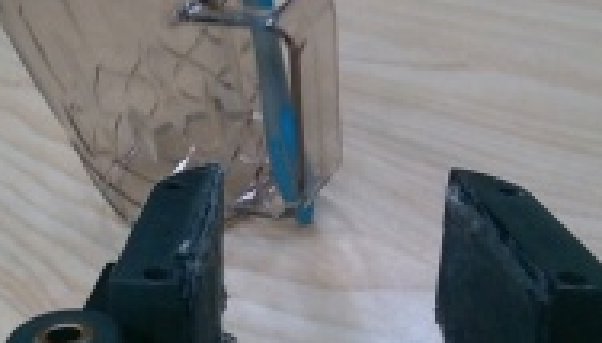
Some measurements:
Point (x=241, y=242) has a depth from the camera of 236 millimeters.
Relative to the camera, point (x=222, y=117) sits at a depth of 209 millimeters.
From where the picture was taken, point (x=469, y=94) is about 271 millimeters away.
